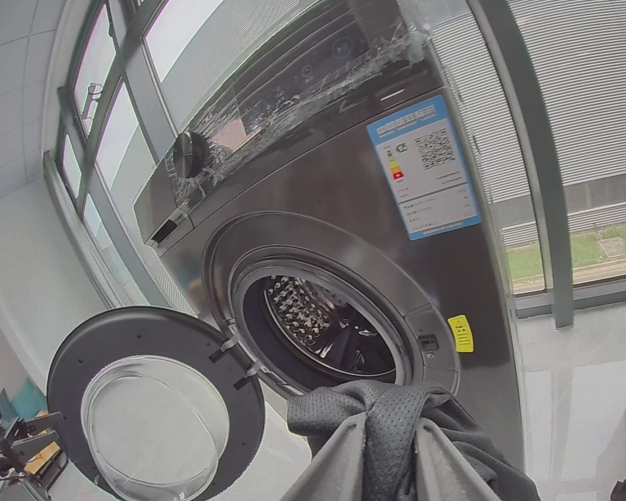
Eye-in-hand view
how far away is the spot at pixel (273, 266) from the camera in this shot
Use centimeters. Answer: about 36.3 cm
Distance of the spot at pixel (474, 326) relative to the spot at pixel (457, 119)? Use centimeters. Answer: about 20.4 cm
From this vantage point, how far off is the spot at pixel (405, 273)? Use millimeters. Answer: about 255 mm
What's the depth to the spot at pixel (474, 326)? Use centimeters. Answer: about 23.4 cm
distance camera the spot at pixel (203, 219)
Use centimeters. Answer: about 39.0 cm
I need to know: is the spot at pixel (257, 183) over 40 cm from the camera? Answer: nope
